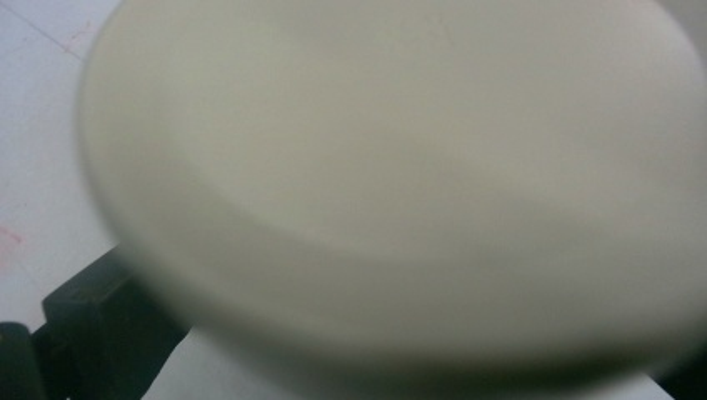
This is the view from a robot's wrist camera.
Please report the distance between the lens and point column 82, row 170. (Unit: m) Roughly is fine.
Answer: 0.18m
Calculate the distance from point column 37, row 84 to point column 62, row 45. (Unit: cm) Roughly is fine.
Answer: 4cm
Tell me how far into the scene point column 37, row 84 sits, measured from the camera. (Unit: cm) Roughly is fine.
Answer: 22cm
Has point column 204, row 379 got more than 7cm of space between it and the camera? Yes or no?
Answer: Yes
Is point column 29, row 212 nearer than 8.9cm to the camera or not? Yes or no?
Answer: No
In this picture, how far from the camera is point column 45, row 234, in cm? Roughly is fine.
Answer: 16cm
